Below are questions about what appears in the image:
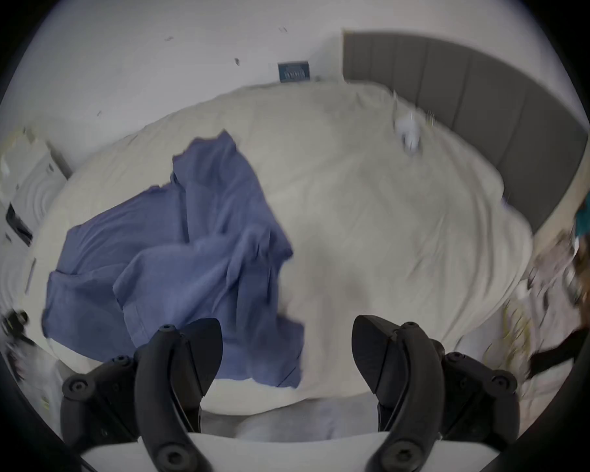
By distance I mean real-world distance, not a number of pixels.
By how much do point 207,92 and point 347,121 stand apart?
0.914 metres

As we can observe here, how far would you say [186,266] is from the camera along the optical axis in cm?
20.2

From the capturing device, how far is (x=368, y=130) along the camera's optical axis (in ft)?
1.196

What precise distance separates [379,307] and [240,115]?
1.917ft

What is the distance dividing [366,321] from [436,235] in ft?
0.706

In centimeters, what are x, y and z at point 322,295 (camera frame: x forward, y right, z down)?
(19.5, 3.1, 6.5)

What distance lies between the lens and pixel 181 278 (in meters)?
0.196

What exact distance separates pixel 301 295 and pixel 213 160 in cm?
27.4

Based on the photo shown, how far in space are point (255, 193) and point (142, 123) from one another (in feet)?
3.959

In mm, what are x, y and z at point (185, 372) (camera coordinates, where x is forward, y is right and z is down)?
(59, -49, 62)

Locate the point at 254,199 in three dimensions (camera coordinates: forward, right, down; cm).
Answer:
(26.0, -5.9, -5.2)

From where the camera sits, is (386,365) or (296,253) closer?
(386,365)

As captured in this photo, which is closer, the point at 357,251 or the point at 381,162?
the point at 357,251

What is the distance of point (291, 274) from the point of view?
21.0 centimetres

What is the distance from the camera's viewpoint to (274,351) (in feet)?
0.527

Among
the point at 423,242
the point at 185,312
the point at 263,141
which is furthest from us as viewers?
the point at 263,141

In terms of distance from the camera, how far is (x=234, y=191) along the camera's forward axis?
0.268 m

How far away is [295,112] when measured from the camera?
1.413 feet

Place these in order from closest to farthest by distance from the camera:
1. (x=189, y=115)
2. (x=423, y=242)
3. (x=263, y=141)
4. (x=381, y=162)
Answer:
(x=423, y=242)
(x=381, y=162)
(x=263, y=141)
(x=189, y=115)

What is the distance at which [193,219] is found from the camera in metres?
0.244

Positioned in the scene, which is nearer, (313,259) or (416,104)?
(313,259)

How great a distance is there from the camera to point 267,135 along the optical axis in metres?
0.368

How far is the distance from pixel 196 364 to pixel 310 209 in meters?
0.226
